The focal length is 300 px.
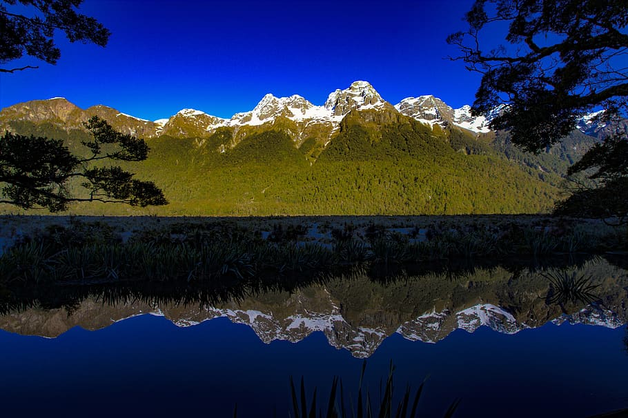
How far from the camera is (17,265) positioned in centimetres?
761

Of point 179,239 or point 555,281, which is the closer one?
point 555,281

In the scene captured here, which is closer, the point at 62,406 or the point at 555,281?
the point at 62,406

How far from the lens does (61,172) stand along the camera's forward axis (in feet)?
35.2

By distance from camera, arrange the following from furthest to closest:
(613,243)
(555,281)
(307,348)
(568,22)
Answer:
(613,243) → (568,22) → (555,281) → (307,348)

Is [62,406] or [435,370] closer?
[62,406]

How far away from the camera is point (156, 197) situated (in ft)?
43.1

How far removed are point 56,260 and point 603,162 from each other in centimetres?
1890

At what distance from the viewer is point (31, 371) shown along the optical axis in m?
3.60

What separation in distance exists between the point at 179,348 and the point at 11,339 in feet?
8.58

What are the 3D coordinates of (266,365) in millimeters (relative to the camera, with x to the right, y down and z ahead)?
(-590, 1961, 3736)

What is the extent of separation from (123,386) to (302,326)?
262 cm

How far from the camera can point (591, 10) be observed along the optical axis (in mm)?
7902

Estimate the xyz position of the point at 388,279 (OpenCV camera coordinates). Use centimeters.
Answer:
(204, 195, 824)

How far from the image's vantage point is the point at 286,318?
17.7 ft

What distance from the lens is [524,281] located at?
7609mm

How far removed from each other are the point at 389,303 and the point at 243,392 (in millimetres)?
3670

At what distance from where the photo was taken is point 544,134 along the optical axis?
34.2 ft

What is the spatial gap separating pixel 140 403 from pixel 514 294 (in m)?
6.93

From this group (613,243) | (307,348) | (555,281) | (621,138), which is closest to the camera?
(307,348)

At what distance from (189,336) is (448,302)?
488 centimetres

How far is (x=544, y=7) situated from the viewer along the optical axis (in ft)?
30.4

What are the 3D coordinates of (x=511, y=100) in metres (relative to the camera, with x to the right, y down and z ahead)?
(6.62, -3.65, 10.05)
